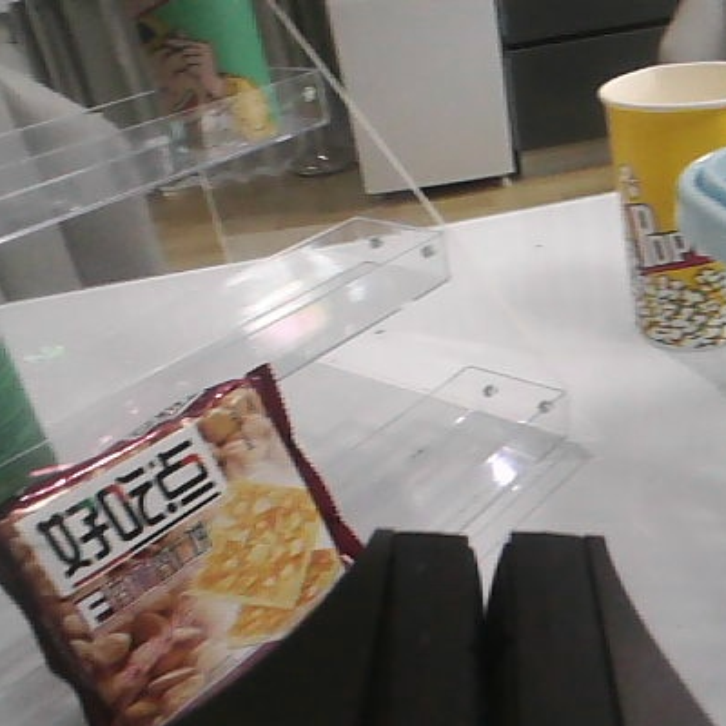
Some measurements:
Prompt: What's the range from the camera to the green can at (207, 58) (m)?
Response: 0.485m.

